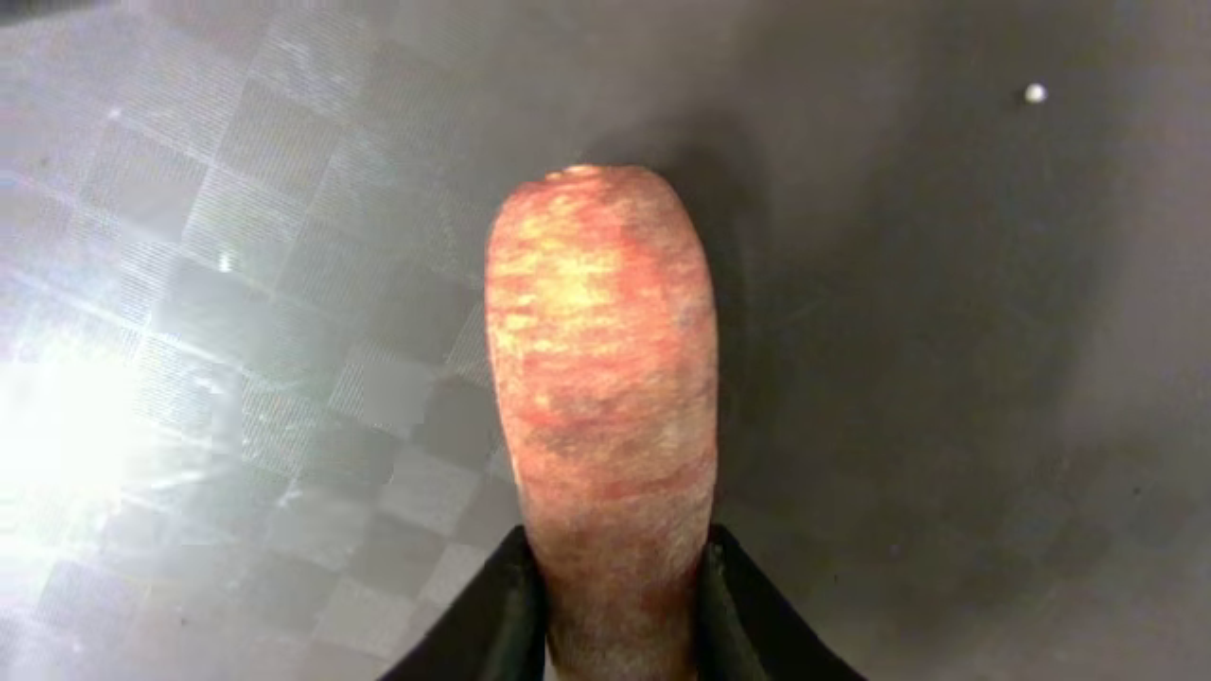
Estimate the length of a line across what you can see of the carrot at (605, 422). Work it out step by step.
True size ≈ 2.5 cm
Edge pixels: (504, 424), (714, 421)
Apparent size = √((714 − 504)² + (424 − 421)²) = 210 px
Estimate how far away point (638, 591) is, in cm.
7.4
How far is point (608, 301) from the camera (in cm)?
6.4
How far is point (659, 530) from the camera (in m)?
0.072
